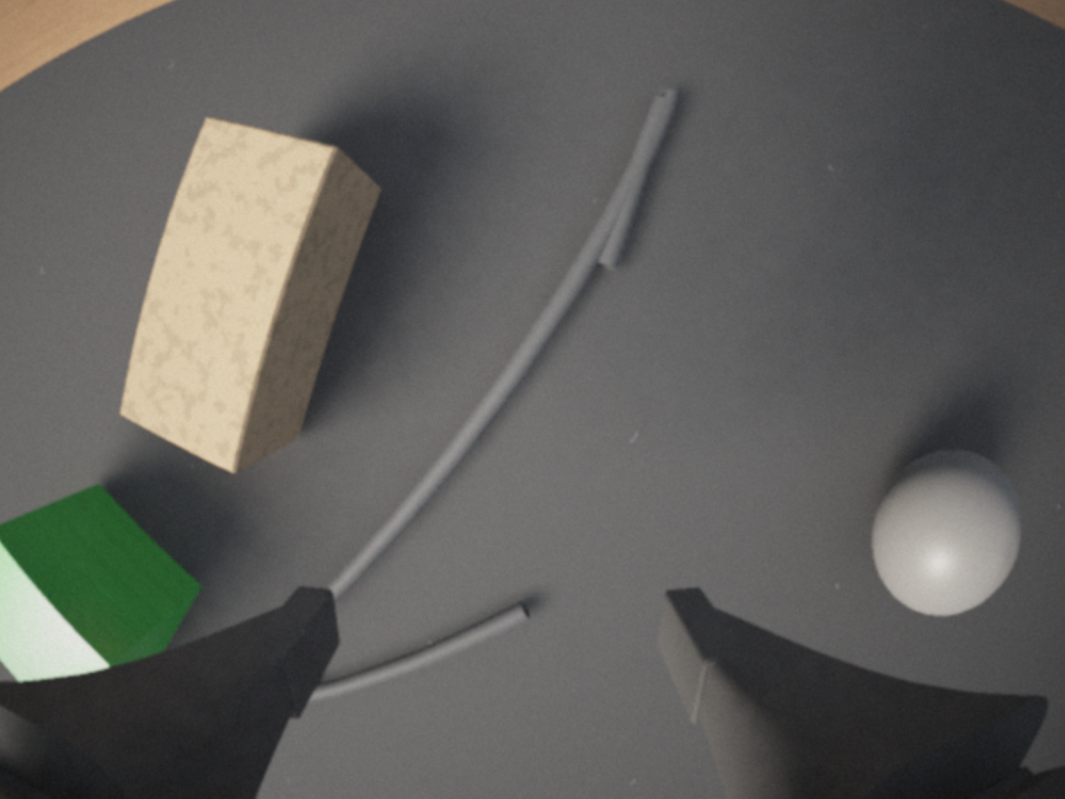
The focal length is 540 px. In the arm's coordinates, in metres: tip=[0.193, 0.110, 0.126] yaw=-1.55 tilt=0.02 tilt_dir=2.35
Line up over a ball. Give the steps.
Ball: pixel (946, 531)
Spot straight below the gripper: (507, 495)
Offset right in the picture ≈ 0.131 m
Offset up in the picture ≈ -0.005 m
Picture right, in the arm's axes = (cos(yaw), sin(yaw)) = (cos(-1.55), sin(-1.55)) = (0.021, -1.000)
Picture up, in the arm's axes = (-sin(yaw), cos(yaw)) = (1.000, 0.021)
Move = offset right · picture right + offset up · picture up = 0.131 · (0.021, -1.000) + (-0.005) · (1.000, 0.021) = (-0.002, -0.131) m
Goal = tip + move = (0.193, 0.110) + (-0.002, -0.131) = (0.191, -0.021) m
Distance to move = √((-0.002)² + (-0.131)²) = 0.131 m
Lined up before moving (within 0.02 m)? 0.131 ≥ 0.02, so no
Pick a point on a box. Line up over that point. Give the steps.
Box: pixel (245, 292)
Spot straight below the gripper: (507, 495)
Offset right in the picture ≈ -0.061 m
Offset up in the picture ≈ 0.063 m
Picture right, in the arm's axes = (cos(yaw), sin(yaw)) = (cos(-1.55), sin(-1.55)) = (0.021, -1.000)
Picture up, in the arm's axes = (-sin(yaw), cos(yaw)) = (1.000, 0.021)
Move = offset right · picture right + offset up · picture up = -0.061 · (0.021, -1.000) + 0.063 · (1.000, 0.021) = (0.062, 0.062) m
Goal = tip + move = (0.193, 0.110) + (0.062, 0.062) = (0.255, 0.172) m
Distance to move = √(0.062² + 0.062²) = 0.088 m
Lined up before moving (within 0.02 m)? 0.088 ≥ 0.02, so no
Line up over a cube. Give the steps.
Cube: pixel (78, 590)
Spot straight below the gripper: (507, 495)
Offset right in the picture ≈ -0.137 m
Offset up in the picture ≈ -0.025 m
Picture right, in the arm's axes = (cos(yaw), sin(yaw)) = (cos(-1.55), sin(-1.55)) = (0.021, -1.000)
Picture up, in the arm's axes = (-sin(yaw), cos(yaw)) = (1.000, 0.021)
Move = offset right · picture right + offset up · picture up = -0.137 · (0.021, -1.000) + (-0.025) · (1.000, 0.021) = (-0.028, 0.136) m
Goal = tip + move = (0.193, 0.110) + (-0.028, 0.136) = (0.165, 0.246) m
Distance to move = √((-0.028)² + 0.136²) = 0.139 m
Lined up before moving (within 0.02 m)? 0.139 ≥ 0.02, so no
